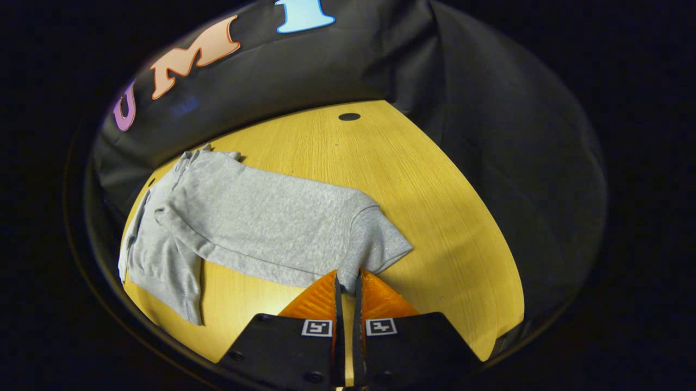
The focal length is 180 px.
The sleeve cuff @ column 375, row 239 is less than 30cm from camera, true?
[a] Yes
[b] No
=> [a] Yes
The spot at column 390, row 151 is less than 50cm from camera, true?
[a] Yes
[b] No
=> [a] Yes
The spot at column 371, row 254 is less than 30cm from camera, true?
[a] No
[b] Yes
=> [b] Yes
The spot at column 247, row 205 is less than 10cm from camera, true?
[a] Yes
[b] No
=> [b] No
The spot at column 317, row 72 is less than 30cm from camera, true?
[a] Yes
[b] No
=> [b] No
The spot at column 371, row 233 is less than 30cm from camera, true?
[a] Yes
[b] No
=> [a] Yes
